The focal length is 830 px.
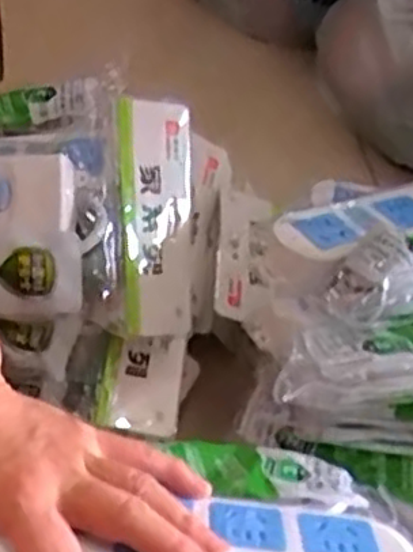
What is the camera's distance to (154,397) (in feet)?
1.841

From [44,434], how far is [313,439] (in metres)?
0.187

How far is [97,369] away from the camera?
0.563 m

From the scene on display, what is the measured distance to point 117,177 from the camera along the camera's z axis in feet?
1.770

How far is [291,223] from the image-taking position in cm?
54.5

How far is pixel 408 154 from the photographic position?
864 mm

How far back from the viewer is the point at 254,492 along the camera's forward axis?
0.417 m

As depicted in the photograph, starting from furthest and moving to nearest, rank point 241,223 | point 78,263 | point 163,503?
point 241,223 → point 78,263 → point 163,503

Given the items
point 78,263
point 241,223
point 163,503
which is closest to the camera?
point 163,503

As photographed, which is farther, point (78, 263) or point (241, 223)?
point (241, 223)

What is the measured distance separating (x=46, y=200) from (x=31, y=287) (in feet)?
0.185

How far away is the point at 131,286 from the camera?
21.06 inches

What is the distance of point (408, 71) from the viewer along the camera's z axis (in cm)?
81.2

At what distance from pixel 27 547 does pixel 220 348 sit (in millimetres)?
373

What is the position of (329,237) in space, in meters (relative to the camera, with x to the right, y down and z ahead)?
(0.077, -0.025, 0.537)

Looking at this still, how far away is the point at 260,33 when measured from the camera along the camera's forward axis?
104.2cm

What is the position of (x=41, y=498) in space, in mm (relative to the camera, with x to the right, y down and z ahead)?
(-70, 94, 344)

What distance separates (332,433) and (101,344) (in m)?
0.168

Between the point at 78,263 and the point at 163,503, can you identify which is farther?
the point at 78,263

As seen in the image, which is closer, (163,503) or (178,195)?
(163,503)

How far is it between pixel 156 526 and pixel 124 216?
240 mm

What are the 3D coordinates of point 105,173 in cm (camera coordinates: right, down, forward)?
(-6.7, -6.8, 54.0)

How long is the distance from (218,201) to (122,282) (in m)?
0.166
